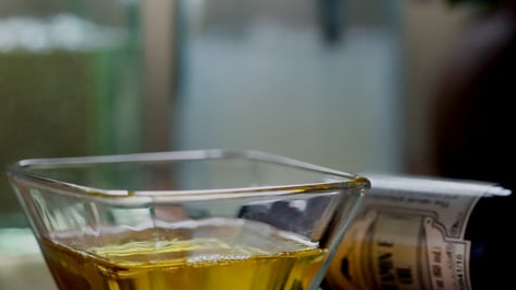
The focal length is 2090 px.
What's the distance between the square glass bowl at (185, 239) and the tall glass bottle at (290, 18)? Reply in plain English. Straight-line distance, the square glass bowl at (185, 239) to the tall glass bottle at (290, 18): 9.5 inches.
